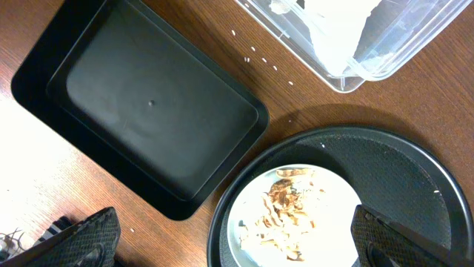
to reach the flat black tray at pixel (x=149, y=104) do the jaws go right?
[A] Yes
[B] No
[B] No
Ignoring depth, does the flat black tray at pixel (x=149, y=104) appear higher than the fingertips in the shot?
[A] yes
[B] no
[A] yes
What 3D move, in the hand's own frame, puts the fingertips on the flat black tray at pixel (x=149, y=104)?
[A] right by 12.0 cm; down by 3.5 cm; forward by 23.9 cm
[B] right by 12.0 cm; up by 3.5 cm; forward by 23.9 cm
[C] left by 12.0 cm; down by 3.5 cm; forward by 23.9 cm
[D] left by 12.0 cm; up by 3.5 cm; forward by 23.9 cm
[C] left by 12.0 cm; down by 3.5 cm; forward by 23.9 cm
